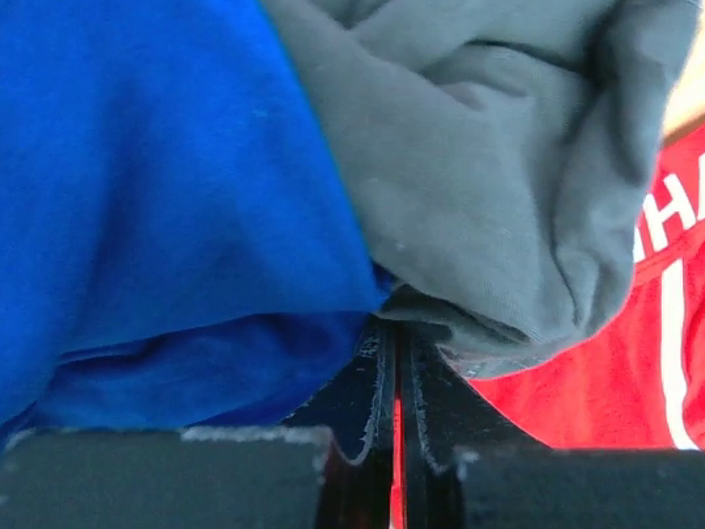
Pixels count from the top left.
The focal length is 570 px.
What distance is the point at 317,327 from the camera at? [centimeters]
~13.5 centimeters.
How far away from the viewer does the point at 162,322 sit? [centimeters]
~12.6 centimeters.
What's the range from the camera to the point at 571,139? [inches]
~5.5 inches.
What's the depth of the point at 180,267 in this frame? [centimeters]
~12.1 centimeters.
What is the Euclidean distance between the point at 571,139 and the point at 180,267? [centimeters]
~9.8 centimeters.
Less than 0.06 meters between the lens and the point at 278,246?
Nope.
